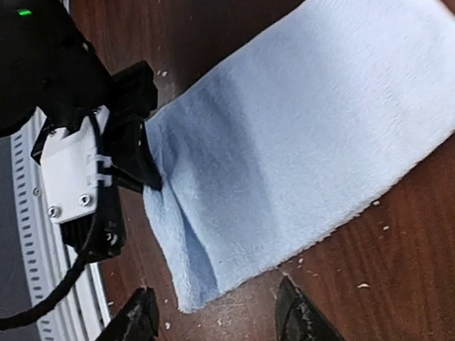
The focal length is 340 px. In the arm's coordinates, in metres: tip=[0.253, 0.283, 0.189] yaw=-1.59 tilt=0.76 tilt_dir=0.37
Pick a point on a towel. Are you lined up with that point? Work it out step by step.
Towel: pixel (307, 123)
Going straight down, the gripper lands at: (292, 249)
Error right in the picture ≈ 0.018 m
Error up in the picture ≈ 0.101 m
Picture right, in the arm's axes = (cos(yaw), sin(yaw)) = (cos(-1.59), sin(-1.59)) = (-0.019, -1.000)
Picture up, in the arm's axes = (-sin(yaw), cos(yaw)) = (1.000, -0.019)
Move = error right × picture right + error up × picture up = 0.018 × (-0.019, -1.000) + 0.101 × (1.000, -0.019) = (0.101, -0.020) m
Target = tip + move = (0.253, 0.283) + (0.101, -0.020) = (0.354, 0.263) m
Distance to move = √(0.101² + (-0.020)²) = 0.103 m
Lined up (within 0.02 m)? 0.103 ≥ 0.02, so no
